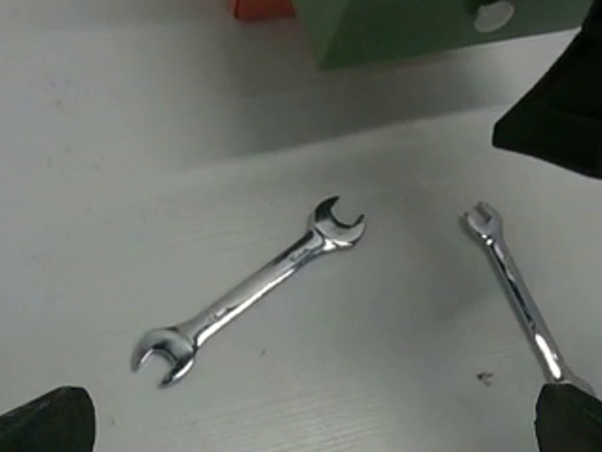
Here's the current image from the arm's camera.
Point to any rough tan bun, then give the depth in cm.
I can't tell, because I don't see any rough tan bun.
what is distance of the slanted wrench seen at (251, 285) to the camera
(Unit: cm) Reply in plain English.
Roughly 40.1 centimetres.
